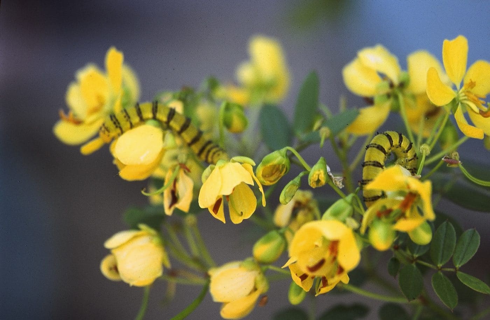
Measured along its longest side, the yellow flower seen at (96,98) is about three centimetres.
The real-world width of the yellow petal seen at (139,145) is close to one centimetre.
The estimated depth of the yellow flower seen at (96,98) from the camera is twenty-two centimetres.
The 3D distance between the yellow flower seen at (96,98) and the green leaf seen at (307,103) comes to seven centimetres.
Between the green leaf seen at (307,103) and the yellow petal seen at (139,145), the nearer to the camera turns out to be the yellow petal.
